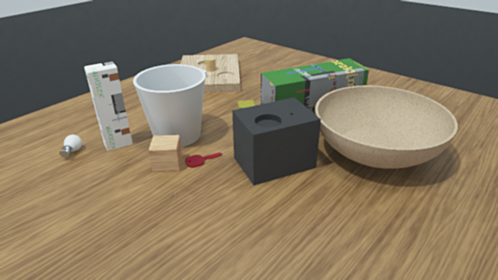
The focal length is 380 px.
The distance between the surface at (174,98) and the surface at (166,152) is 6.3 centimetres.
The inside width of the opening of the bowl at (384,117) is 15.3 centimetres.
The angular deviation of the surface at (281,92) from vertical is 0°.
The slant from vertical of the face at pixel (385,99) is 23°.
